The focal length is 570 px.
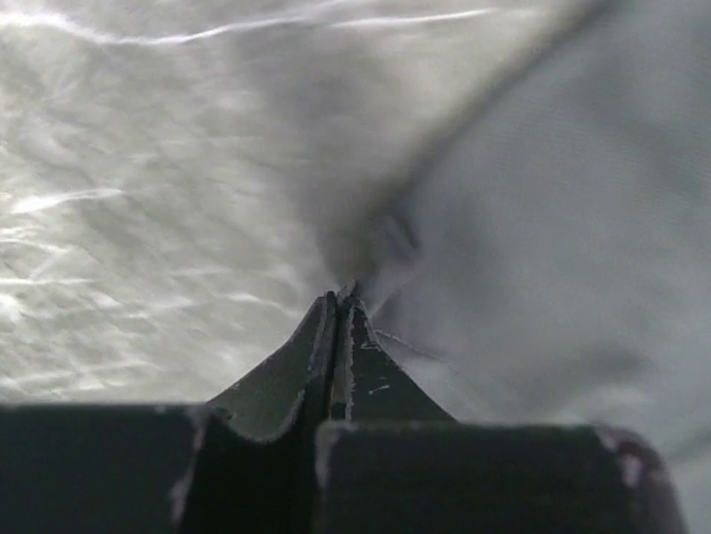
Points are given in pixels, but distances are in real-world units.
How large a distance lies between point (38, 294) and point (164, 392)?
0.055 m

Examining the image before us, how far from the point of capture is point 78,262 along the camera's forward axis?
15.7 centimetres

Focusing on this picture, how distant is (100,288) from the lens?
0.538 ft

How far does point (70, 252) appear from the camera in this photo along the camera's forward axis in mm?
155

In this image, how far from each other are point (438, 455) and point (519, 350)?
0.181m

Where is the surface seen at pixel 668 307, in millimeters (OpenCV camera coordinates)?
(111, 14, 198)

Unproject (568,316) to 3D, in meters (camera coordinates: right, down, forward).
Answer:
(0.073, 0.017, 0.194)

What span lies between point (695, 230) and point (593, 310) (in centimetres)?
4.1

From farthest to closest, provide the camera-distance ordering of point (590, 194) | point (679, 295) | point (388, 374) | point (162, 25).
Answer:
point (679, 295) → point (590, 194) → point (162, 25) → point (388, 374)

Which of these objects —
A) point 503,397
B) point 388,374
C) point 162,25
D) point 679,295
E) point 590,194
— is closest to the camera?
point 388,374

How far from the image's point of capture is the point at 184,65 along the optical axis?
12.5 centimetres

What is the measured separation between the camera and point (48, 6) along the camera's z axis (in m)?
0.114

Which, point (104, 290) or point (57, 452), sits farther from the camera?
point (104, 290)

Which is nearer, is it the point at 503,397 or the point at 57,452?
the point at 57,452

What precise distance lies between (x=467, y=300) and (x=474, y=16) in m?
0.091

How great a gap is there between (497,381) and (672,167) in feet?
0.326

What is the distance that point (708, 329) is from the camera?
20.9 centimetres

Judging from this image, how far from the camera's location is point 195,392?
19.9 cm

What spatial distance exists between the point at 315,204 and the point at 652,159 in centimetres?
9.6

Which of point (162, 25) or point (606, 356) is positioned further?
point (606, 356)

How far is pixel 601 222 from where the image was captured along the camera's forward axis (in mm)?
170

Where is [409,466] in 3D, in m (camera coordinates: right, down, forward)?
(0.003, 0.011, 0.032)

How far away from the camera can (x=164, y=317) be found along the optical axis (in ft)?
0.572
